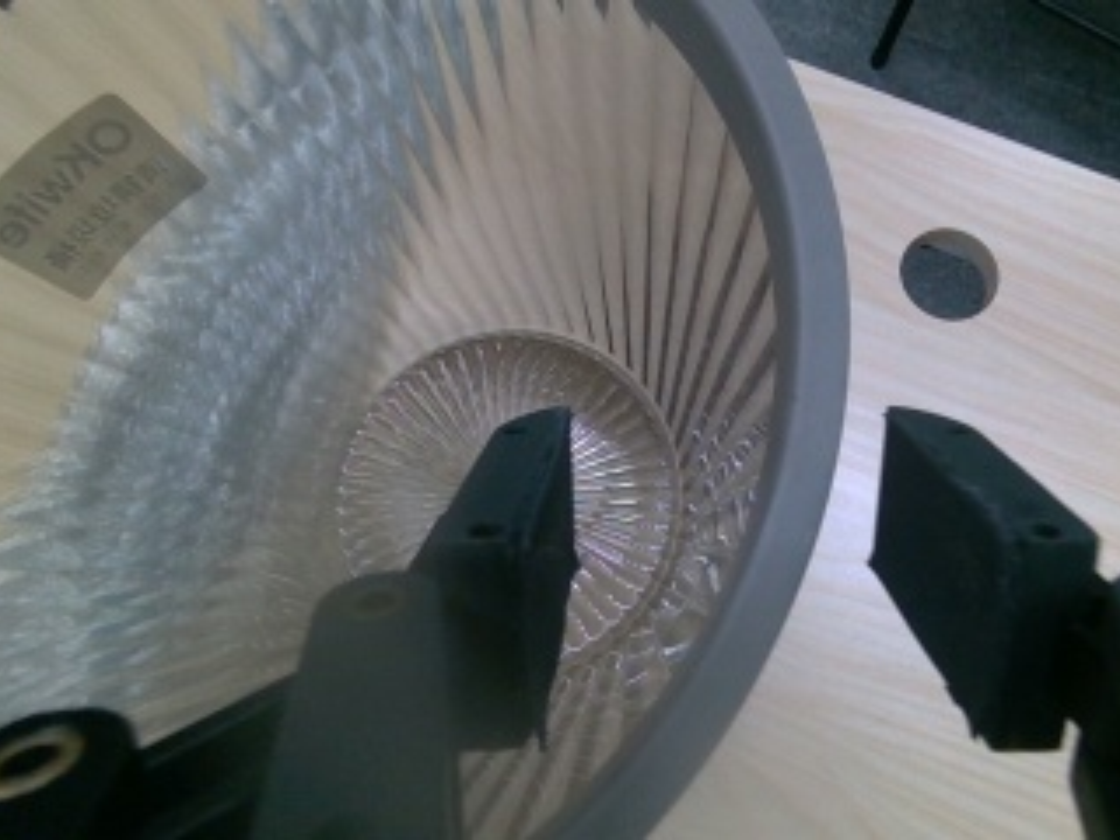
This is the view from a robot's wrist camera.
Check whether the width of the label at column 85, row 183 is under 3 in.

Yes

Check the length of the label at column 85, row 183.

1.9 in

